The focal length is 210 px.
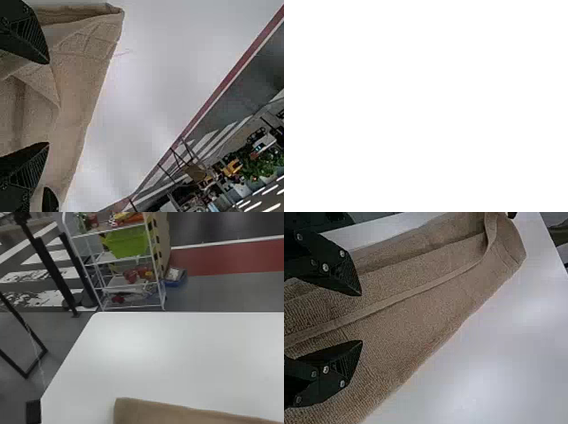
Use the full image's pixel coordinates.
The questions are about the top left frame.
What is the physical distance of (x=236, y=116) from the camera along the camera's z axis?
16.791ft

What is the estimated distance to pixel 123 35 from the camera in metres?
0.29

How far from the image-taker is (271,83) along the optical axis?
15.535 ft

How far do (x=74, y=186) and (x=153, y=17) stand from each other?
523 mm

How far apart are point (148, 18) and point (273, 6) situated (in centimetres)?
32.9

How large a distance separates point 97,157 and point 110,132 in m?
0.10

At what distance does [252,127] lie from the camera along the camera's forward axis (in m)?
7.71

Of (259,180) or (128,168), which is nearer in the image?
(128,168)

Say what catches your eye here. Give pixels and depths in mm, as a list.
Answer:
- towel (79,85): 297 mm

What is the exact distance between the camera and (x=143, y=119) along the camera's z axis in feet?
1.71

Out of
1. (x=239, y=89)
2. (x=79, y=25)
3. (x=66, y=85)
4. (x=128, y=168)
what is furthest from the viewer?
(x=239, y=89)

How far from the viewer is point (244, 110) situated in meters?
5.29

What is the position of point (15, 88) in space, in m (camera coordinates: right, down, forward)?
(-0.161, -0.022, 0.249)

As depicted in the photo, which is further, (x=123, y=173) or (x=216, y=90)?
(x=216, y=90)

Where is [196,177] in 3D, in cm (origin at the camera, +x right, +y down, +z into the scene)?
(96.4, 129.2, 379.7)

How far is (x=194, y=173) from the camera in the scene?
376.8 centimetres

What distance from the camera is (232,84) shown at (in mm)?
3369

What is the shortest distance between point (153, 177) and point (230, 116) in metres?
2.35
